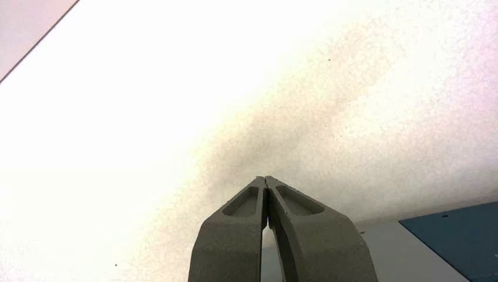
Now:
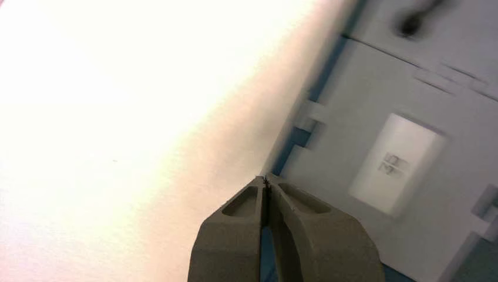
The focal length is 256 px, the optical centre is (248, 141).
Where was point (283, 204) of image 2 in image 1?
on the gripper
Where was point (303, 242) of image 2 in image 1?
on the gripper
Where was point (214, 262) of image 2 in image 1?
on the gripper
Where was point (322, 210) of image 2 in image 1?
on the gripper
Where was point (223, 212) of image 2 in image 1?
on the gripper
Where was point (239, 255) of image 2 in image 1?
on the gripper
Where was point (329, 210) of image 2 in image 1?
on the gripper
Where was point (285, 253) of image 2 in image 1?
on the gripper
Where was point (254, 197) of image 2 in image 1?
on the gripper
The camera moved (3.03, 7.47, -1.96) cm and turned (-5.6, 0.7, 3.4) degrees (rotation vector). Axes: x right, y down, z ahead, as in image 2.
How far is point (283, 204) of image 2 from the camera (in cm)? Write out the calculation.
In image 1: it moves with the camera, so can't triangulate
Depth by eye ≈ 10.3 cm
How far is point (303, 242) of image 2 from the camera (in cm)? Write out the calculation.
In image 1: it moves with the camera, so can't triangulate
Depth by eye ≈ 7.6 cm
